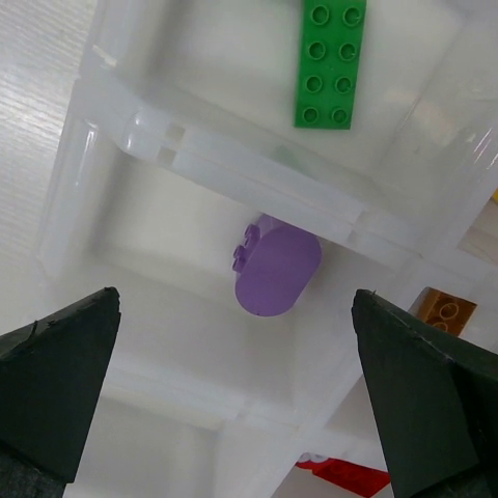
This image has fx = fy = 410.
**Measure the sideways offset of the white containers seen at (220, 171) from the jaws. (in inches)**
0.3 to the left

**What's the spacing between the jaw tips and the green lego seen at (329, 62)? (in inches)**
5.4

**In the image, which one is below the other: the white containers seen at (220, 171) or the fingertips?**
the fingertips

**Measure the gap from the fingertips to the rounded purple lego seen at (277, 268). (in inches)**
3.6

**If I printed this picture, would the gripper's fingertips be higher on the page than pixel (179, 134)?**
no

